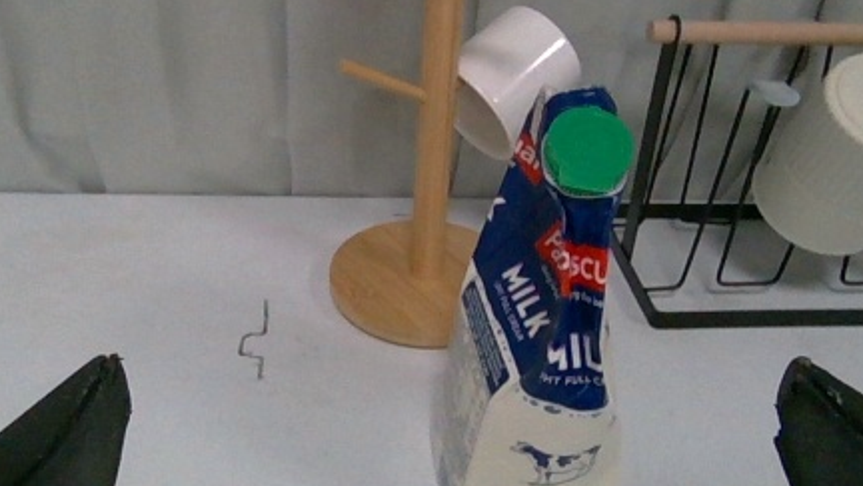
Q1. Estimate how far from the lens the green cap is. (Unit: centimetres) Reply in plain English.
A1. About 28.1 centimeters.

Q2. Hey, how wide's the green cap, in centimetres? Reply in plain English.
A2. I'd say 3.0 centimeters.

